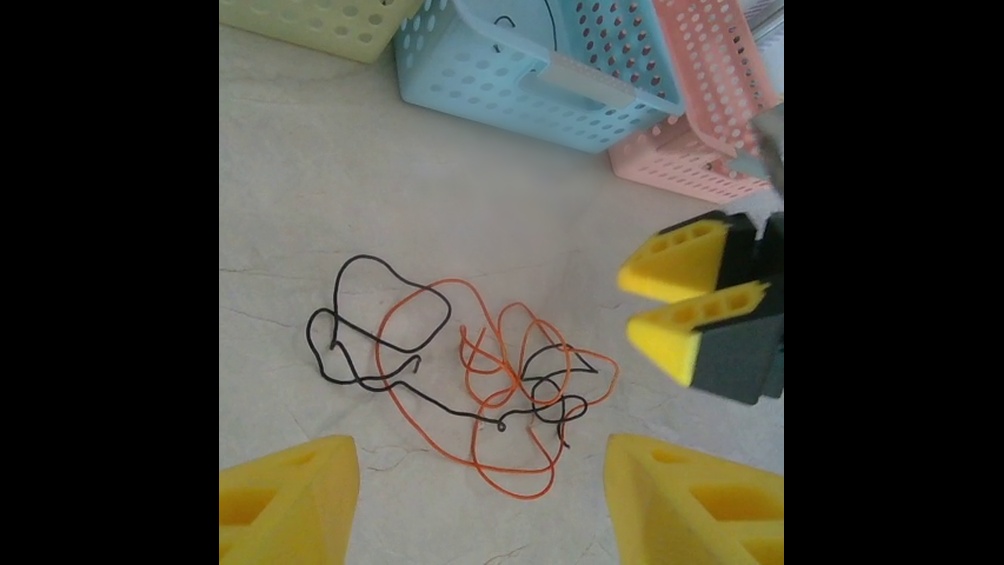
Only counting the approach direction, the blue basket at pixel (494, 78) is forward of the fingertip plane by 245 millimetres.
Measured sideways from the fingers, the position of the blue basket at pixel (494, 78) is 11 millimetres to the right.
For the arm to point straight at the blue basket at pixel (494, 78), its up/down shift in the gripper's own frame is 62 millimetres up.
